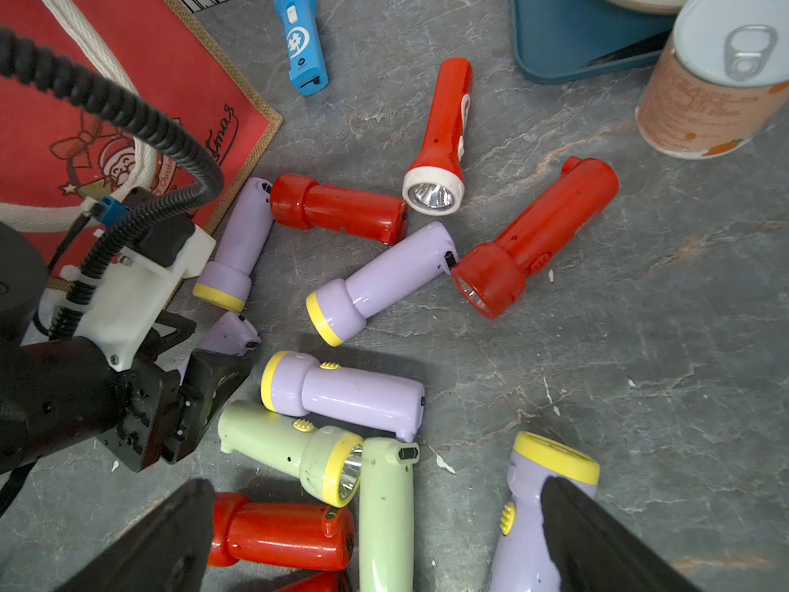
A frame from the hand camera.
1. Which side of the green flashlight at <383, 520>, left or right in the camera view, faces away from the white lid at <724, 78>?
Left.
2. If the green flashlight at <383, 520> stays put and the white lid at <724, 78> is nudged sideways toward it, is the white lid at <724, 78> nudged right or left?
Left.
